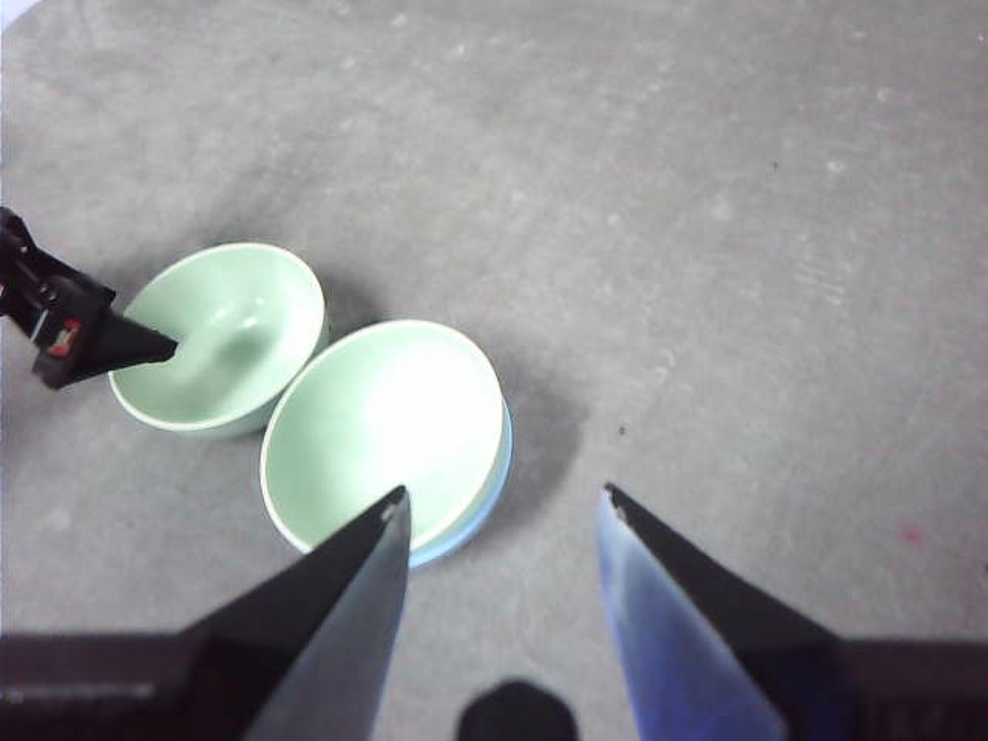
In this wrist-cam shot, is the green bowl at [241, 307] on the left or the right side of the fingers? left
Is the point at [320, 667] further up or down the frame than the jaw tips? down
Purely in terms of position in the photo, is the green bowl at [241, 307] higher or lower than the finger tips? higher
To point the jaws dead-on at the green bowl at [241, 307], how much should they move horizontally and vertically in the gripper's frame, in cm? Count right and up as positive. (-18.4, -6.4)
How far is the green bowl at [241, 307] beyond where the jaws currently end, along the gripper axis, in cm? 35.4
